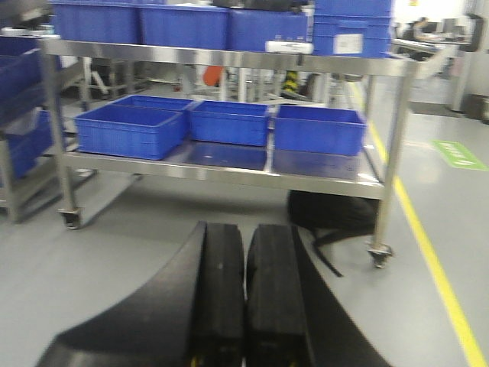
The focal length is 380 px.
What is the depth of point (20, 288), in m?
1.511
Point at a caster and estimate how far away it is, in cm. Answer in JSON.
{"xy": [380, 255], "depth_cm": 170.3}
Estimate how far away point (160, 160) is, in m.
1.594
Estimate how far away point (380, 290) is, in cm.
158.2
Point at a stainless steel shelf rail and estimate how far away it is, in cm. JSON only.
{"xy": [383, 194], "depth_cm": 149.3}
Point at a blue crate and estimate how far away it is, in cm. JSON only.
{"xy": [304, 129], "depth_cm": 167.9}
